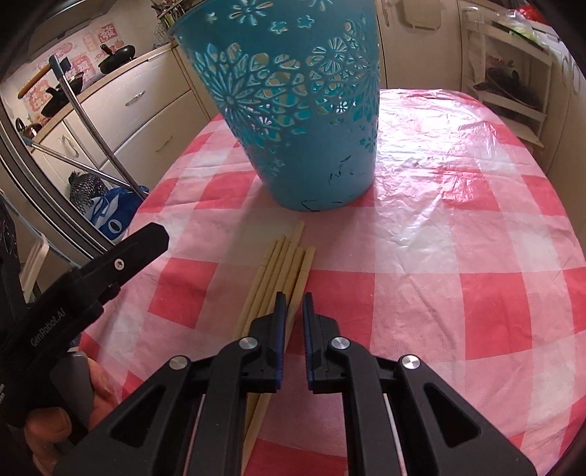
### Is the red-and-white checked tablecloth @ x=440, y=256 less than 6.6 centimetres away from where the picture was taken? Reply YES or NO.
NO

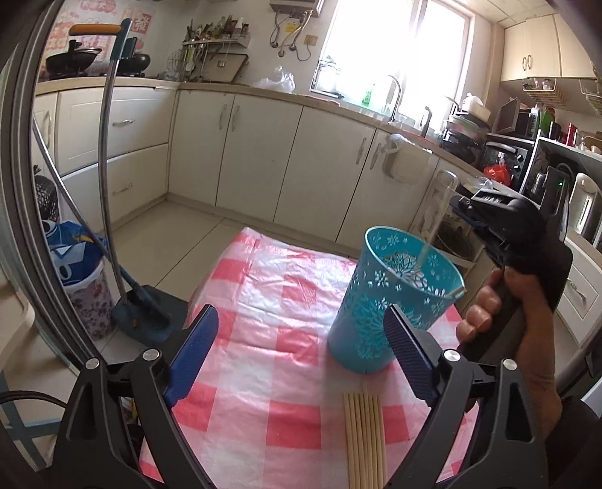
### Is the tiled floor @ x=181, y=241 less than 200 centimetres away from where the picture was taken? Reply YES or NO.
YES

